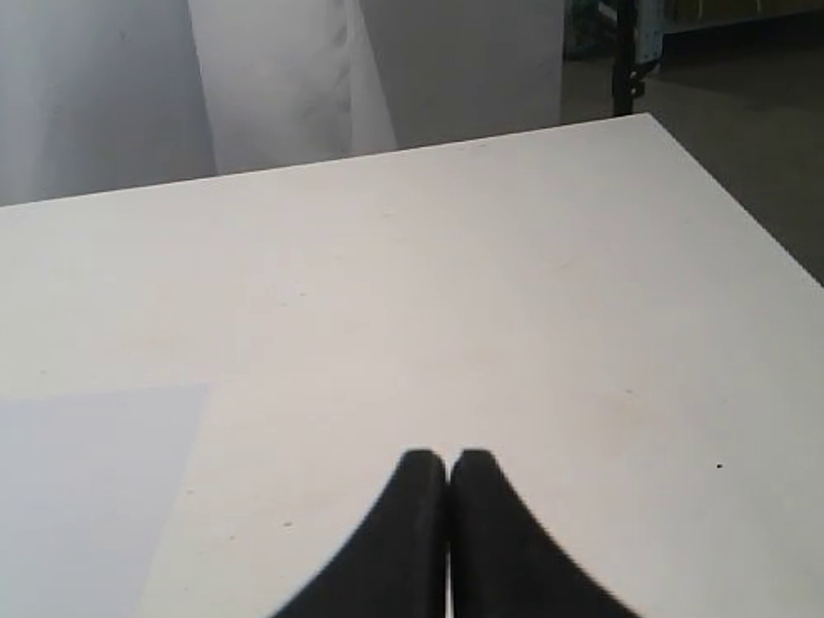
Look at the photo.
**Is the paper seen at (x=22, y=563) found on the right side of the jaws from the camera's view?**
No

**How far is it, along the gripper's heading, from the fingertips to the paper seen at (x=22, y=563)?**
About 18.8 cm.

**in gripper-cam coordinates, is the paper seen at (x=22, y=563) an up move or a down move?**
Go down.

